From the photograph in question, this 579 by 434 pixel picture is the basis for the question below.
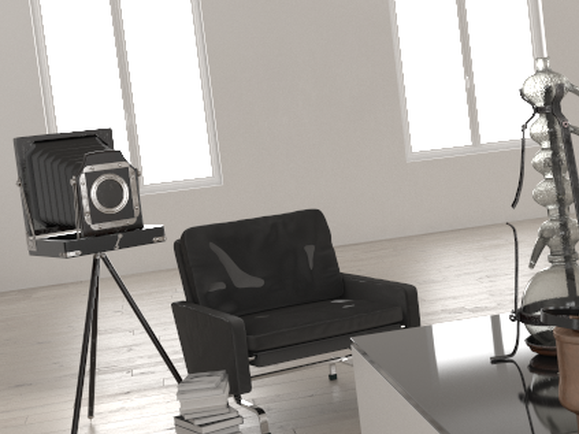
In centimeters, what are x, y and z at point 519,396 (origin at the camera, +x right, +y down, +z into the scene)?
(44, 35, 231)

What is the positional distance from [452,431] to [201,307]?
13.1ft

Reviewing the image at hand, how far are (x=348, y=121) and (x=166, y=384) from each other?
6636 mm

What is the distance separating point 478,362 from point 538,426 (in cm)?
57

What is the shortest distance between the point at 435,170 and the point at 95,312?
784 cm

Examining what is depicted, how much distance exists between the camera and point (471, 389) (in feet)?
7.94

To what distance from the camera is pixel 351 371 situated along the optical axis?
690 cm

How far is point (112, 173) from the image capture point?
5915 millimetres

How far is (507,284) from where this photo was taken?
927cm

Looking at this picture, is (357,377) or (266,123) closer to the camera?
(357,377)

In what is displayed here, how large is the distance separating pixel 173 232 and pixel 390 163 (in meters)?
2.50

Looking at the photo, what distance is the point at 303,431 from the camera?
226 inches

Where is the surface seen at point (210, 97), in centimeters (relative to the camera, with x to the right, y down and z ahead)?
(-85, -130, 1338)

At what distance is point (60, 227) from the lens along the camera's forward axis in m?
6.26

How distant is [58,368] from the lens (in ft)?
27.0

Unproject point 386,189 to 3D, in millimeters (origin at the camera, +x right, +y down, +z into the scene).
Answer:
(1091, -307, 13523)

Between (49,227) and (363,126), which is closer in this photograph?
(49,227)

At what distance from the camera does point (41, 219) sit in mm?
6155

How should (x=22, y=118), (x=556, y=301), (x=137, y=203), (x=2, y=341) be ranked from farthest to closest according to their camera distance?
1. (x=22, y=118)
2. (x=2, y=341)
3. (x=137, y=203)
4. (x=556, y=301)

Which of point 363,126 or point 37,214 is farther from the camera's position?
point 363,126

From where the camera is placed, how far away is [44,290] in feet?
41.6

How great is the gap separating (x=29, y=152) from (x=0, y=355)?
129 inches

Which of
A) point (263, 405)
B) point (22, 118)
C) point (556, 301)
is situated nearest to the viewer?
point (556, 301)
